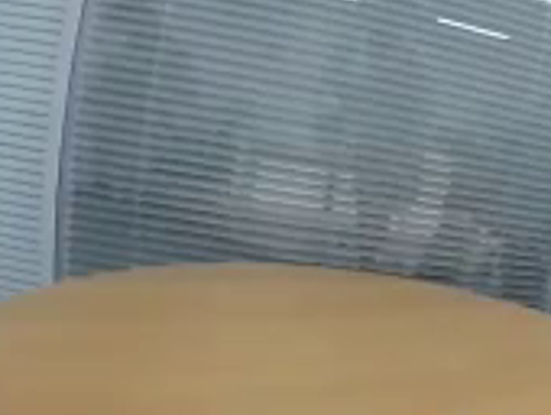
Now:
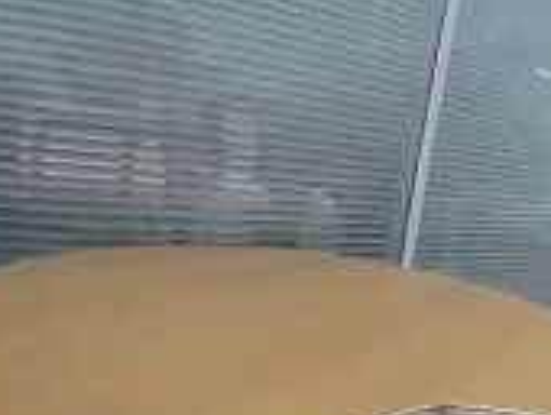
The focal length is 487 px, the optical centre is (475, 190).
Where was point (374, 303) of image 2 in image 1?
[503, 351]
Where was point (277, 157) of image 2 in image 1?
[440, 192]
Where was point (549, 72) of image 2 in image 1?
out of view
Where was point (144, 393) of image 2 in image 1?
[223, 405]
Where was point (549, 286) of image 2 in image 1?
out of view
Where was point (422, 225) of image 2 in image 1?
out of view
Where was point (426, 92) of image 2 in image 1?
out of view
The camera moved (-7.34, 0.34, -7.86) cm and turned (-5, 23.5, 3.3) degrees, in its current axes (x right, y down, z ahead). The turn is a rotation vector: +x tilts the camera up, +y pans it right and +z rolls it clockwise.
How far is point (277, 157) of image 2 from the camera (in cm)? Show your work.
Same point in image 1: (440, 192)
Lens distortion: too large to triangulate
Estimated depth ≈ 96.4 cm
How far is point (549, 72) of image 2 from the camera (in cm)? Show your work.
Same point in image 1: out of view, so can't triangulate
Estimated depth ≈ 144.2 cm
